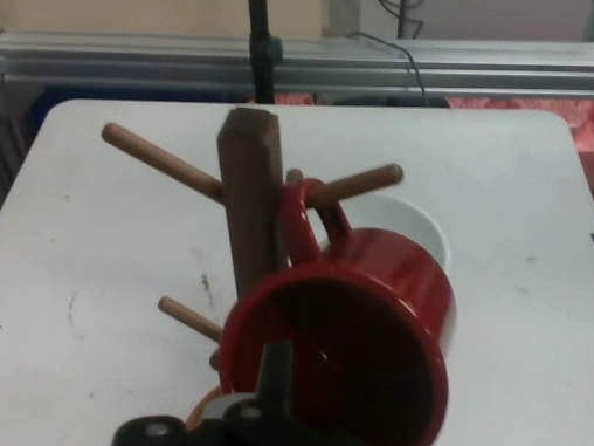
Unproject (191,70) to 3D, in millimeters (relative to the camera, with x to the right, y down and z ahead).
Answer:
(-148, -214, 1006)

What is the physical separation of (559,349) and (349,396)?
31.3 centimetres

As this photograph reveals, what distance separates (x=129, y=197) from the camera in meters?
0.744

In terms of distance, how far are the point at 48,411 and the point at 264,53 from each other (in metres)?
0.493

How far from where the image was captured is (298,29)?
109.8 cm

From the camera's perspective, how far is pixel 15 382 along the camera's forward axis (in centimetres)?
58.9

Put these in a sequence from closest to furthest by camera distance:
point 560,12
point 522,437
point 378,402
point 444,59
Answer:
point 378,402 → point 522,437 → point 444,59 → point 560,12

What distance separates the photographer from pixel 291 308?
0.341 meters

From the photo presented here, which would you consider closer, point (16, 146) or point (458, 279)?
point (458, 279)

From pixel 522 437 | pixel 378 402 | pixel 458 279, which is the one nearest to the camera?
pixel 378 402

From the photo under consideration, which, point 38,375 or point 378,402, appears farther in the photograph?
point 38,375

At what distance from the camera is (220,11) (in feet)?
3.570

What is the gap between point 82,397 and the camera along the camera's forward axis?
57.7 centimetres

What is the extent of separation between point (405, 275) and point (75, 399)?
38.0 centimetres

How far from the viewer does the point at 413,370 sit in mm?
336

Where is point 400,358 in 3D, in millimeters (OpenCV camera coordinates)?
(50, 66, 343)

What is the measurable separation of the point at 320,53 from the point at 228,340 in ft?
2.499

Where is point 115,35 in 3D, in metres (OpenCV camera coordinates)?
(-0.258, -0.267, 1.032)

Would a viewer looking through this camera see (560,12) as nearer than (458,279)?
No

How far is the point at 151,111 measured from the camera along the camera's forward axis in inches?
33.37

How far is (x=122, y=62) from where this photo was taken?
1001mm

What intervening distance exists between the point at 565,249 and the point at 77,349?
0.455 m

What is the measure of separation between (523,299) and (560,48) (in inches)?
21.07
